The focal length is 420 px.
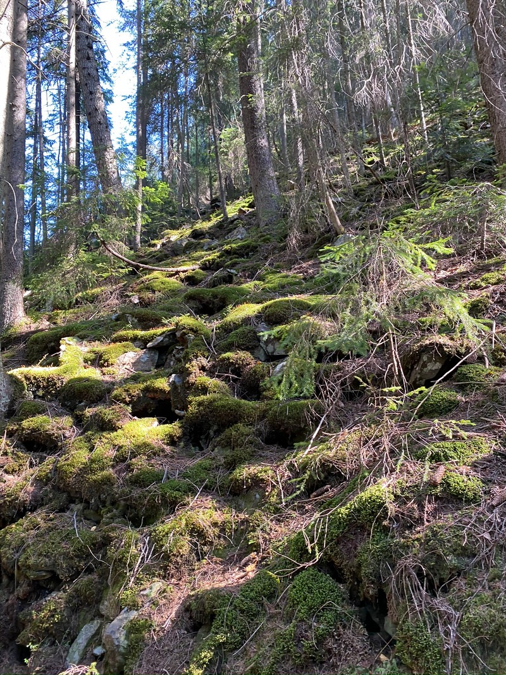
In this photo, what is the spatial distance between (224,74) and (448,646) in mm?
15049

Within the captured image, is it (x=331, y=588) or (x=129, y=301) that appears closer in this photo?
(x=331, y=588)

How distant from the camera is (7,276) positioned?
776 centimetres

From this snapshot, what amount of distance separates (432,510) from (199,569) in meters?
1.83

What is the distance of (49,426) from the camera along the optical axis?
499 cm

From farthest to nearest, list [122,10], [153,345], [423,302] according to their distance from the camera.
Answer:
[122,10], [153,345], [423,302]

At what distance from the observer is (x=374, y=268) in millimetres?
3445

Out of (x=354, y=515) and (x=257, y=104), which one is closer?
(x=354, y=515)

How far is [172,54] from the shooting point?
13266 millimetres

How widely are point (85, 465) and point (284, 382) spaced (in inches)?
92.9

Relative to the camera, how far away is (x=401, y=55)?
649cm

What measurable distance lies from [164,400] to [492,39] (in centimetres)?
667

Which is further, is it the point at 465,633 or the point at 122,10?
the point at 122,10

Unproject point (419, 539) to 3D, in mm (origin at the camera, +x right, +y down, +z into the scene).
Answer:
(981, 1191, 2457)

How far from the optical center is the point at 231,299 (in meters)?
6.65

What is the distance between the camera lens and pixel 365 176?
31.3ft

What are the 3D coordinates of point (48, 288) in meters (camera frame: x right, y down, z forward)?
(-3.78, -0.91, 7.72)

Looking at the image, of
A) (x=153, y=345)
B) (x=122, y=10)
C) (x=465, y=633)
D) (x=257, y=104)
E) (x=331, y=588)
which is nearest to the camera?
(x=465, y=633)

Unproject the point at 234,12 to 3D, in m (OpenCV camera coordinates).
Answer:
(-0.33, -5.85, 7.53)

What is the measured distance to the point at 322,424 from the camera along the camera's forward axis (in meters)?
3.81

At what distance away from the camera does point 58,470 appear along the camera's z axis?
4.45 metres

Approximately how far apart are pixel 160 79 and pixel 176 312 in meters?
9.56

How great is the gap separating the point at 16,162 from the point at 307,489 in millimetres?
8552
